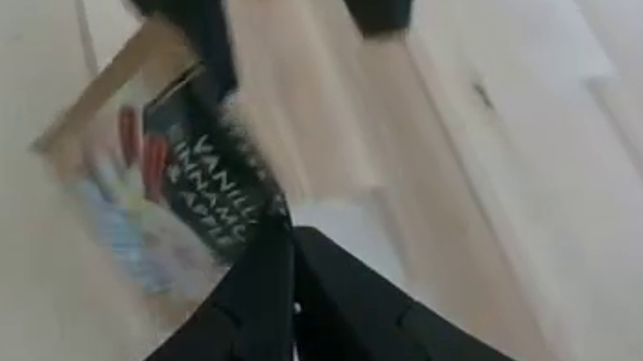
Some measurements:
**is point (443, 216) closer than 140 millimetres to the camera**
No.

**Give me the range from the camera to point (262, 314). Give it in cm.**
About 7.2 centimetres.

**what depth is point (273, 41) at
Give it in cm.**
About 22.5 centimetres.

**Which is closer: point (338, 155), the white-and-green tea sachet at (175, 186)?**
The white-and-green tea sachet at (175, 186).

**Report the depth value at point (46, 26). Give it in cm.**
About 19.6 centimetres.

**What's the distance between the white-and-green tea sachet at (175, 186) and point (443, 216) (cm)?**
About 12.6 centimetres.

